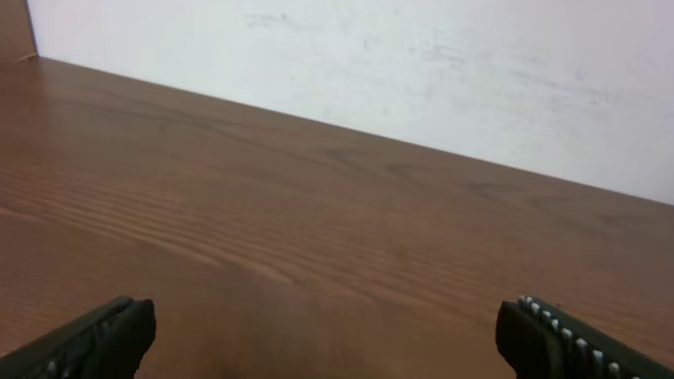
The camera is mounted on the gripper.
Measured from the camera, the spot at (61, 95) sits behind the spot at (118, 351) by 42.5 centimetres.
The estimated distance from the spot at (61, 95) to the spot at (118, 351) is 56.4 centimetres.
The spot at (254, 233) and the spot at (620, 131) are 54.9 centimetres apart.
Out of the spot at (254, 233) and the spot at (181, 153), closest to the camera is the spot at (254, 233).
The spot at (336, 371) appears at a camera distance of 26.1 centimetres.
The distance from the camera to the spot at (620, 131) comes out to 55.9 centimetres.
Relative to the camera, the spot at (364, 147) sits at a depth of 55.7 centimetres.
